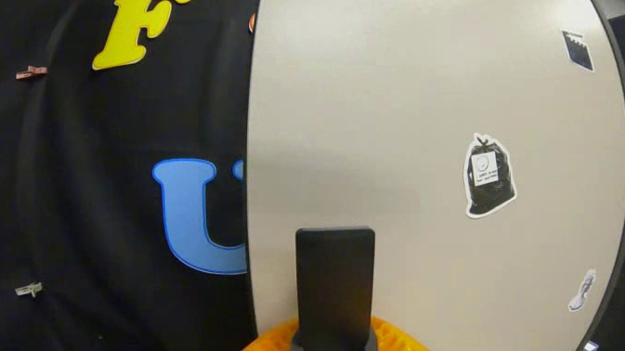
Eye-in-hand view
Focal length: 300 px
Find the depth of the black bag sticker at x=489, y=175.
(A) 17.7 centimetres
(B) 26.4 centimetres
A
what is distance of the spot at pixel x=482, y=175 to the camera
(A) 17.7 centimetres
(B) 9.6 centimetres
A
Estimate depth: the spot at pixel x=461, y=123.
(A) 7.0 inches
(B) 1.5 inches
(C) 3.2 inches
A
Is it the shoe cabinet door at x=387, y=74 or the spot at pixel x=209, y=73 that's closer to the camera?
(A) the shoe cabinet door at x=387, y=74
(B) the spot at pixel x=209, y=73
A
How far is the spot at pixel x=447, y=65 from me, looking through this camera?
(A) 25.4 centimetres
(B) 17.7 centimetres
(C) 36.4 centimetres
B
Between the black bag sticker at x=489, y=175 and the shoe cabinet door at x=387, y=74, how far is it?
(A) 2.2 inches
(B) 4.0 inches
B
